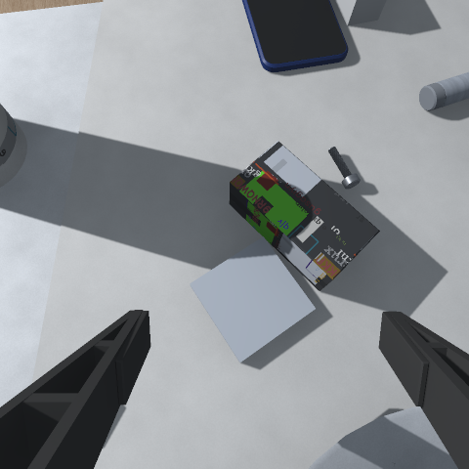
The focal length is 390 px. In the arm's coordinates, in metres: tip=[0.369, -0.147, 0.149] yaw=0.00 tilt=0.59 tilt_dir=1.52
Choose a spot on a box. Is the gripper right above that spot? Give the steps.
Box: at (300, 215)
Going straight down, the gripper lands at: (253, 341)
Offset right in the image ≈ 0.025 m
Offset up in the image ≈ 0.068 m
Image right, in the arm's axes = (cos(yaw), sin(yaw)) = (cos(0.00), sin(0.00)) = (1.000, 0.000)
Image up, in the arm's axes = (-sin(yaw), cos(yaw)) = (0.000, 1.000)
Move = offset right * image right + offset up * image up = 0.025 * (1.000, 0.000) + 0.068 * (0.000, 1.000) = (0.025, 0.068) m
Target = tip + move = (0.369, -0.147) + (0.025, 0.068) = (0.394, -0.079) m
Distance to move = sqrt(0.025^2 + 0.068^2) = 0.072 m
Lined up (within 0.02 m)? 0.072 >= 0.02, so no
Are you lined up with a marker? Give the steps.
Marker: at (465, 86)
Going straight down, the gripper lands at: (253, 341)
Offset right in the image ≈ 0.152 m
Offset up in the image ≈ 0.177 m
Image right, in the arm's axes = (cos(yaw), sin(yaw)) = (cos(0.00), sin(0.00)) = (1.000, 0.000)
Image up, in the arm's axes = (-sin(yaw), cos(yaw)) = (0.000, 1.000)
Move = offset right * image right + offset up * image up = 0.152 * (1.000, 0.000) + 0.177 * (0.000, 1.000) = (0.152, 0.177) m
Target = tip + move = (0.369, -0.147) + (0.152, 0.177) = (0.521, 0.030) m
Distance to move = sqrt(0.152^2 + 0.177^2) = 0.233 m
Lined up (within 0.02 m)? 0.233 >= 0.02, so no
